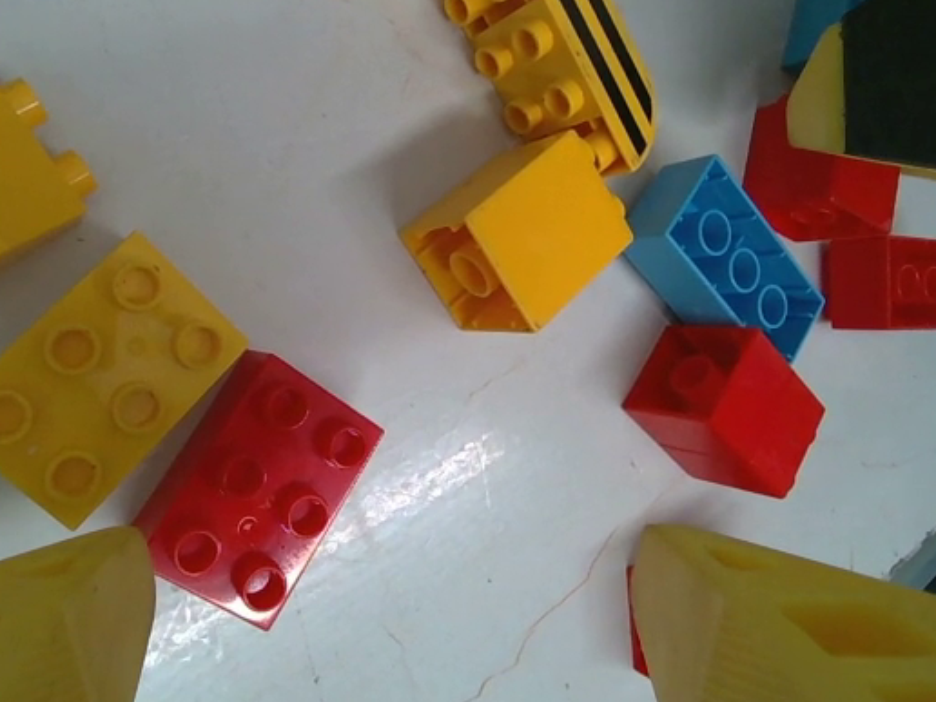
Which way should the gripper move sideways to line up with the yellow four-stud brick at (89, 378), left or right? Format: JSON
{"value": "left"}
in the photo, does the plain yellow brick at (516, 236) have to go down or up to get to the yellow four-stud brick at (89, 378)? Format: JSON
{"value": "down"}
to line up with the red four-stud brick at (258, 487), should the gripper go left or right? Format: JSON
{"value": "left"}
